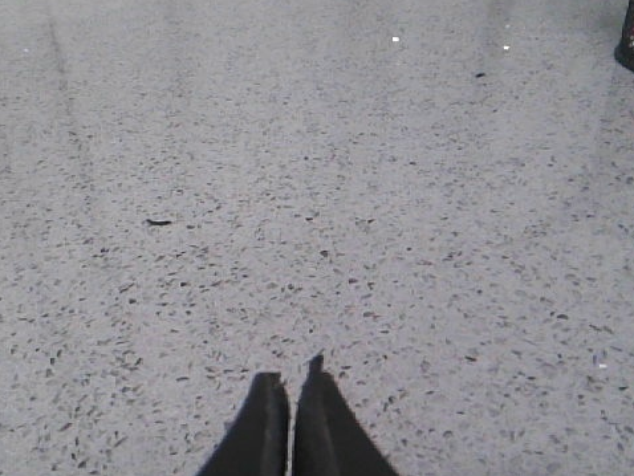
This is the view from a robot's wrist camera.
Pixel (104, 150) has a depth from the camera of 29 centimeters.
The camera is separated from pixel (366, 51) by 38 centimeters.
Measured in 3D, the distance from pixel (380, 190) to pixel (130, 97) is 16 centimeters.
From the camera's viewpoint, the farther of pixel (540, 382) and pixel (130, 97) is pixel (130, 97).
